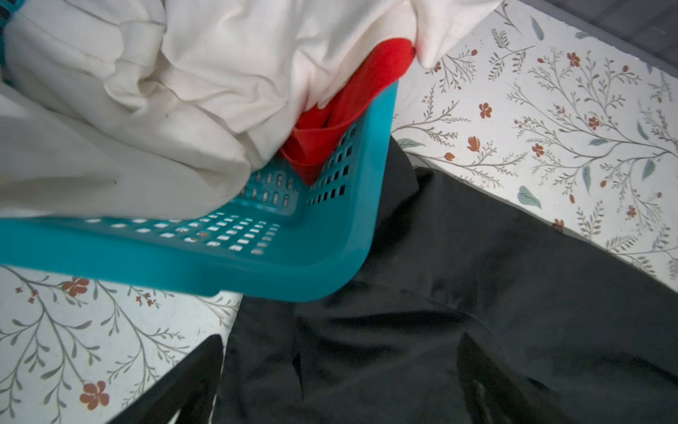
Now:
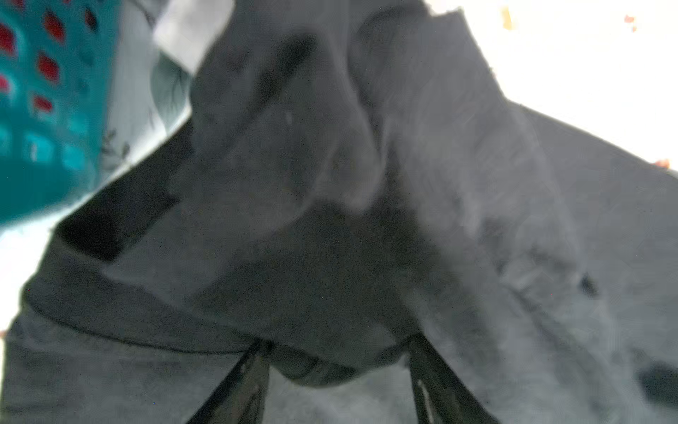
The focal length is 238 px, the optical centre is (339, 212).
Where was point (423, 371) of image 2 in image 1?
on the gripper
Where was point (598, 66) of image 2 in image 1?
[523, 172]
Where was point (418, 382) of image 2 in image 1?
on the gripper
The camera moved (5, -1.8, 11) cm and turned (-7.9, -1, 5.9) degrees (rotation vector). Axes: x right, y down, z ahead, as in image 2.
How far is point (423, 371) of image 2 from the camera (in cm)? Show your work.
In image 1: it moves with the camera, so can't triangulate
Estimated depth ≈ 7.9 cm
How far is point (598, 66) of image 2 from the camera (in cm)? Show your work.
In image 1: (523, 172)
Lens distortion: small, but non-square pixels can throw off triangulation
Estimated depth ≈ 13.5 cm
